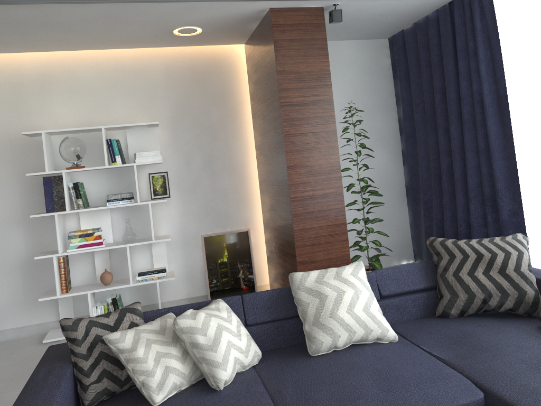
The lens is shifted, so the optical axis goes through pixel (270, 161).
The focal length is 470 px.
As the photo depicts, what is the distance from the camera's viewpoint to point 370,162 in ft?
16.4

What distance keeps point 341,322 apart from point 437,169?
254cm

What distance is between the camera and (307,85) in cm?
375

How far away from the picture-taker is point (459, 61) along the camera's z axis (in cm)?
398

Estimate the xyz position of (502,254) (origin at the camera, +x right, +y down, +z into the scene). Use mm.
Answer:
(1355, 541, 2724)

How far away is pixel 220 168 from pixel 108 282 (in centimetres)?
148

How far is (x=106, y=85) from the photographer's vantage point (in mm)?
4473

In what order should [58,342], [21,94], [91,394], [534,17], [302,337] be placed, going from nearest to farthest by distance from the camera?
[91,394] < [302,337] < [534,17] < [58,342] < [21,94]

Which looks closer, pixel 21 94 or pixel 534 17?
pixel 534 17

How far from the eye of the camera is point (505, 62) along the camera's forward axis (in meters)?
3.61

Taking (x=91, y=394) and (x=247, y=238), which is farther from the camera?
(x=247, y=238)

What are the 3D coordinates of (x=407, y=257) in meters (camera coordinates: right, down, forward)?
(1.48, 1.05, 5.07)

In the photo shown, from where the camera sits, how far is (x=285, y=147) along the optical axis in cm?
368

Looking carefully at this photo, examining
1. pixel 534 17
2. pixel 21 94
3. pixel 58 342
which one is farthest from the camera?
pixel 21 94

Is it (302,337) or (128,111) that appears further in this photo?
(128,111)

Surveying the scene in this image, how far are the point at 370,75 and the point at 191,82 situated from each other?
1.90 m

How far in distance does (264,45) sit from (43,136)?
2065 millimetres

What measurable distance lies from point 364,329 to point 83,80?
3.43 m

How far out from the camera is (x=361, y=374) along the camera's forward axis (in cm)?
212

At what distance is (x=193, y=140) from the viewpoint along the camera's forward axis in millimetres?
4662

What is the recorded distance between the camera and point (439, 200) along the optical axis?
4521 mm

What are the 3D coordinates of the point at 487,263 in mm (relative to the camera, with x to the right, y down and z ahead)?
(1261, 591, 2714)

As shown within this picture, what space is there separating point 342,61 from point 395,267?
8.82 feet
